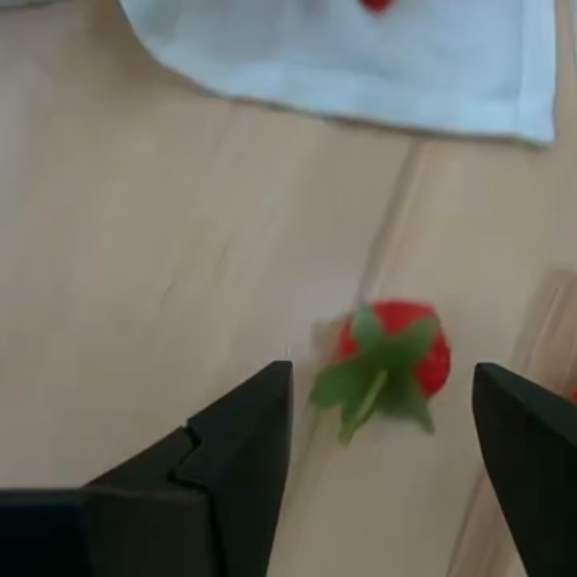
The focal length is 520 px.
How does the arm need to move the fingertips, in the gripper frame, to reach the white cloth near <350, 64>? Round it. left: 0.01 meters / up: 0.07 meters / forward: 0.09 meters
